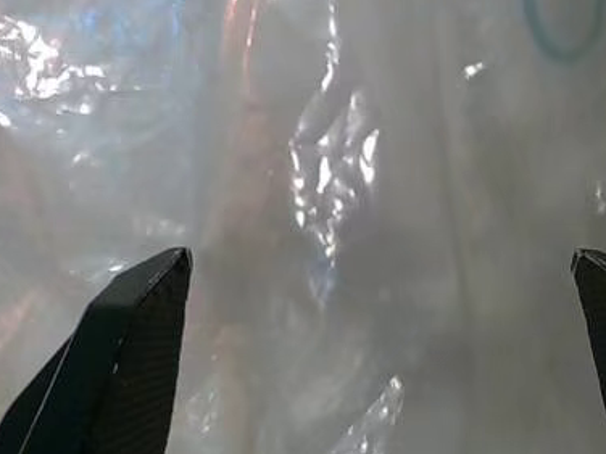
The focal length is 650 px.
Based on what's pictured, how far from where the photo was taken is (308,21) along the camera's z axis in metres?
0.119

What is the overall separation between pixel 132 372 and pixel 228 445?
52mm

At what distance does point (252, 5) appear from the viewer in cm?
12.0

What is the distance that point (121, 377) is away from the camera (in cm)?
7.7

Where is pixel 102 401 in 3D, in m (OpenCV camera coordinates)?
(-0.022, 0.019, 0.073)

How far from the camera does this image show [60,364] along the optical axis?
0.264ft

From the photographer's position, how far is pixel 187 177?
0.122m

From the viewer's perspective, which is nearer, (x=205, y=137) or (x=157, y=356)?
(x=157, y=356)

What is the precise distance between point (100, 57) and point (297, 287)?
6.0 cm

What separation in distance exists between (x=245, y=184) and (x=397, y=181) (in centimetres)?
2.8

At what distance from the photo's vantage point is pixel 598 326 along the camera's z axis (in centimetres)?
9.9

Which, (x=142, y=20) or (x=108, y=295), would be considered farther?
(x=142, y=20)

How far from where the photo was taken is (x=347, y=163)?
120 mm

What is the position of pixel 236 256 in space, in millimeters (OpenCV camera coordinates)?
(-12, 5, 123)

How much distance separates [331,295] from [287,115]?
1.37 inches

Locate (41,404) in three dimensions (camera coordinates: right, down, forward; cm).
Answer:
(-2.9, 1.9, 7.4)

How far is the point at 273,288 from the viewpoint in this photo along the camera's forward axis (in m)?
0.124

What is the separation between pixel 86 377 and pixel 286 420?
0.057 metres

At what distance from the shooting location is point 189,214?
12.2 cm
